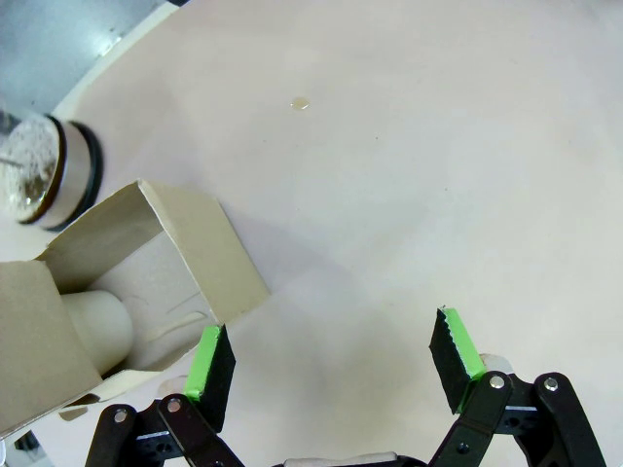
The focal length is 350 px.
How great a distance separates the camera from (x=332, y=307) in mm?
239

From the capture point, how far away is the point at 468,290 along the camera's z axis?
0.736 feet

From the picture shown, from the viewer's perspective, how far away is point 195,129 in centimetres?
26.1

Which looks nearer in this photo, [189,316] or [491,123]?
[491,123]

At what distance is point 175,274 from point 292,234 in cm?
9.7

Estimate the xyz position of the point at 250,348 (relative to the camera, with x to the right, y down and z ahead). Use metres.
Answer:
(-0.044, 0.080, 0.247)

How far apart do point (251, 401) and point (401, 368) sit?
0.11m

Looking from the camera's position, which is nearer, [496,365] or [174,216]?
[496,365]

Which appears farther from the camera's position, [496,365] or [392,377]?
[392,377]

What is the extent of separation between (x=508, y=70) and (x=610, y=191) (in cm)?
12.8

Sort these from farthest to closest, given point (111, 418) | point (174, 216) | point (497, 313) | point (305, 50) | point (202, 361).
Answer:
point (305, 50)
point (497, 313)
point (174, 216)
point (202, 361)
point (111, 418)

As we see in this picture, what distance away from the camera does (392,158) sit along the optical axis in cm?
23.7

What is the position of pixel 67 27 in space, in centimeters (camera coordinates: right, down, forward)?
(-140.6, -121.8, 141.3)

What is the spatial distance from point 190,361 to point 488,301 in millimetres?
224

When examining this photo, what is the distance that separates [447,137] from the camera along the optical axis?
231 millimetres

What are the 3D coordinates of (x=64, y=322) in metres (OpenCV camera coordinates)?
(-0.148, 0.050, 0.171)

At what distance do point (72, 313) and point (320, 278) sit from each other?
0.578ft

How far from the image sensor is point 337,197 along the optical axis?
24.2 cm

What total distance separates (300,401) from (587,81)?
13.86 inches

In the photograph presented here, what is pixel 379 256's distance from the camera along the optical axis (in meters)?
0.23

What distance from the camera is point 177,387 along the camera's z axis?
0.10 meters

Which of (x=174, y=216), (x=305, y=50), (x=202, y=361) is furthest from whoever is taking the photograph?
(x=305, y=50)

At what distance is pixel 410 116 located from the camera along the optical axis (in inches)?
9.28
